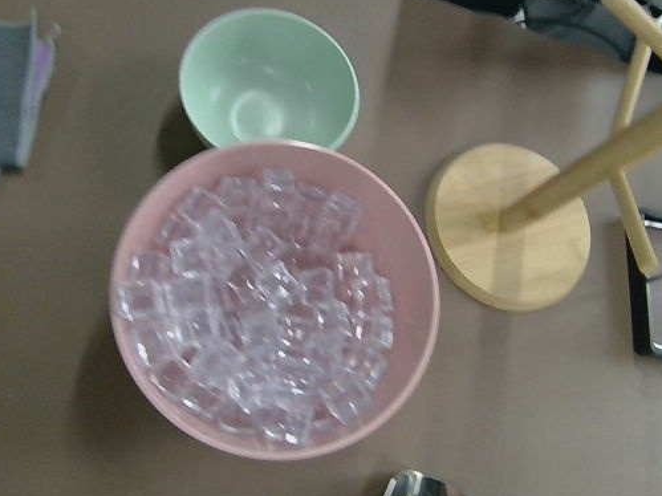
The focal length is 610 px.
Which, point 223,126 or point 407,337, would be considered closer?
point 407,337

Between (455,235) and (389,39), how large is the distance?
0.695ft

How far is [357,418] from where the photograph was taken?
39.7 cm

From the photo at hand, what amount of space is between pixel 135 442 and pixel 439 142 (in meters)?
0.368

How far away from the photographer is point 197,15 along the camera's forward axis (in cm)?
55.2

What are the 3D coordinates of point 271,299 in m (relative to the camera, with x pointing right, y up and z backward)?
(-0.041, -0.035, -0.420)

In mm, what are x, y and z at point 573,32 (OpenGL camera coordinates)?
(273, 243, -700)

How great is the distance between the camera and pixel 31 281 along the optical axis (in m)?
0.434

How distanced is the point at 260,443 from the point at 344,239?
5.98 inches

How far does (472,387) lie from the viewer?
50.1 cm

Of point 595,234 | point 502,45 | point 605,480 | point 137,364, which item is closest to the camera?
point 137,364

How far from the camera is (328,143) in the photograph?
0.495 m

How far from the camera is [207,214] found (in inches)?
16.04

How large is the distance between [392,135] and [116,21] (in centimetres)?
26.4

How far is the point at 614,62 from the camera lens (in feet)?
2.226

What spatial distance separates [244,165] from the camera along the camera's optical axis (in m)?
0.410

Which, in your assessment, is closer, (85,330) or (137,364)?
(137,364)

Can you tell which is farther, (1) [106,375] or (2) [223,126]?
(2) [223,126]

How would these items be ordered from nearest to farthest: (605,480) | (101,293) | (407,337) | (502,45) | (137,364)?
(137,364) < (407,337) < (101,293) < (605,480) < (502,45)

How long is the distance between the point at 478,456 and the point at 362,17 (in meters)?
0.416

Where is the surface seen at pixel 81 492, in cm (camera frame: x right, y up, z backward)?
(-16.5, -16.2, -40.0)

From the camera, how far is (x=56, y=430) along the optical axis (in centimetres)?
40.8

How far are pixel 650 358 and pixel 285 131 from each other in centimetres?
38.0
